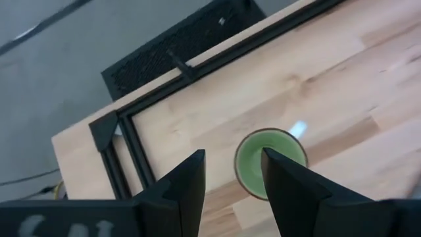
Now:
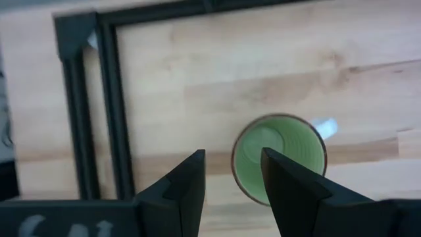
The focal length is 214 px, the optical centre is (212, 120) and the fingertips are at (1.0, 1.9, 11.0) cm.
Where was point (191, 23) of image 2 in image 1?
[180, 95]
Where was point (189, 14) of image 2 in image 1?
[177, 89]
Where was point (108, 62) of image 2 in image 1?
[132, 142]
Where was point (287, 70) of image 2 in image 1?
[261, 99]
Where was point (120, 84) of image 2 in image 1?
[144, 154]
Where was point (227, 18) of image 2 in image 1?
[204, 82]
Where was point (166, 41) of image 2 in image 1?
[168, 113]
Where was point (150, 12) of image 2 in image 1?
[151, 97]
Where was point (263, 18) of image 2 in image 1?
[230, 72]
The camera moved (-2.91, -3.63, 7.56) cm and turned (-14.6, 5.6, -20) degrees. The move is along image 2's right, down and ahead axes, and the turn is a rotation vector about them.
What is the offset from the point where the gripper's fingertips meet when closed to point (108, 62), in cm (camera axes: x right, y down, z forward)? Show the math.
Same point in image 1: (132, 142)
Lens distortion: small
Without the rotation = (132, 142) rotated by (14.6, -5.6, 20) degrees = (112, 53)
Disparity in y = 53 - 62 = -9 px, too small to triangulate
Estimated depth ≈ 30.0 cm
Right of the camera = (x - centre x) × depth / focal length = (108 - 212) × 30.0 / 214 = -14.6 cm
Down from the camera = (y - centre y) × depth / focal length = (62 - 120) × 30.0 / 214 = -8.1 cm
From the fingertips = (right, down, depth) - fingertips = (-14.6, -8.1, 30.0) - (1.0, 1.9, 11.0) = (-15.6, -10.0, 19.0) cm
Would the fingertips close on that exact spot? no
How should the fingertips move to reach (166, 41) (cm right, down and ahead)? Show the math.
Same point in image 1: (168, 113)
Lens distortion: small
Without the rotation = (168, 113) rotated by (14.6, -5.6, 20) degrees = (159, 37)
Disparity in x = 159 - 166 = -7 px, too small to triangulate
Estimated depth ≈ 30.6 cm
Right of the camera = (x - centre x) × depth / focal length = (166 - 212) × 30.6 / 214 = -6.6 cm
Down from the camera = (y - centre y) × depth / focal length = (41 - 120) × 30.6 / 214 = -11.3 cm
From the fingertips = (right, down, depth) - fingertips = (-6.6, -11.3, 30.6) - (1.0, 1.9, 11.0) = (-7.6, -13.2, 19.6) cm
Would the fingertips close on that exact spot? no
